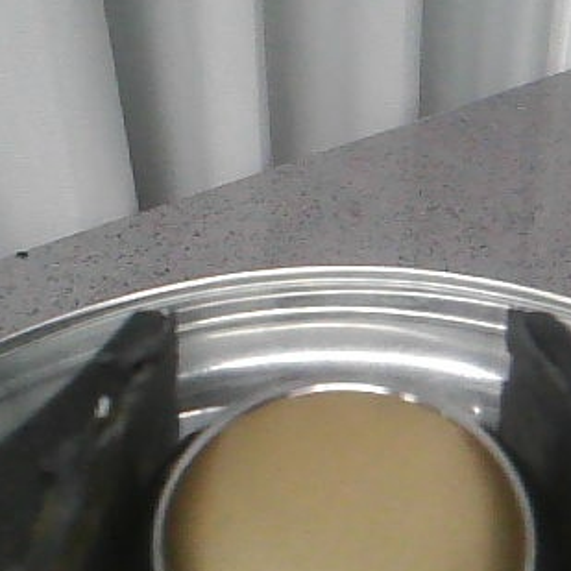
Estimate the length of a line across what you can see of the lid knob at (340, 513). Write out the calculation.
Actual size ≈ 3.7 cm
Endpoints: (154, 513), (533, 513)
Size in pixels = 533 − 154 = 379 px
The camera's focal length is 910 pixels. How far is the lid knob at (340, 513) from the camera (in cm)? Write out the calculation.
Depth = focal length × actual size / size in pixels = 910 × 3.7 / 379 = 8.9 cm
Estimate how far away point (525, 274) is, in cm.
47.1
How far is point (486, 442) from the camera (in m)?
0.096
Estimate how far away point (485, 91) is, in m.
0.714
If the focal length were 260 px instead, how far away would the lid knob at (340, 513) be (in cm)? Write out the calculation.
Depth = focal length × actual size / size in pixels = 260 × 3.7 / 379 = 2.5 cm
